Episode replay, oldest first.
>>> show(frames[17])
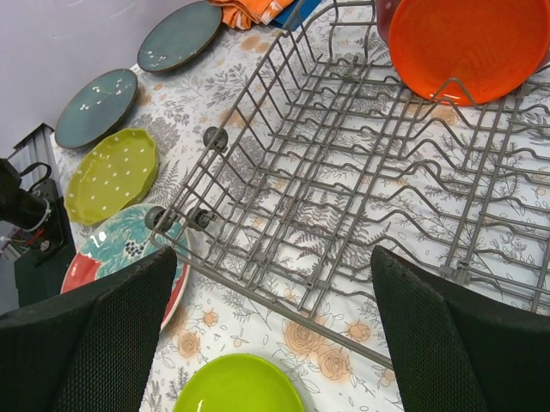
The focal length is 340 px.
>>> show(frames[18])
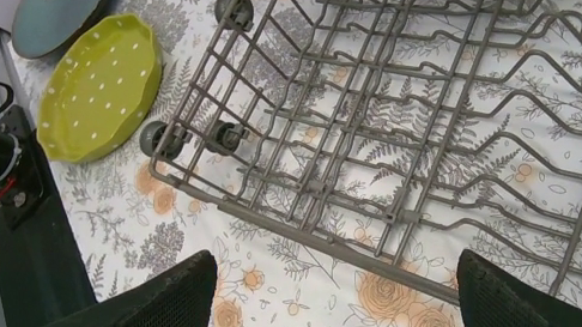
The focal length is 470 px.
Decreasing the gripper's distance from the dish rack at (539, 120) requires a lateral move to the right.
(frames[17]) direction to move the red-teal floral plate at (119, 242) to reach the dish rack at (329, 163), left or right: right
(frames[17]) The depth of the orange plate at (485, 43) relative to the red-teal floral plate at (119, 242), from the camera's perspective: closer.
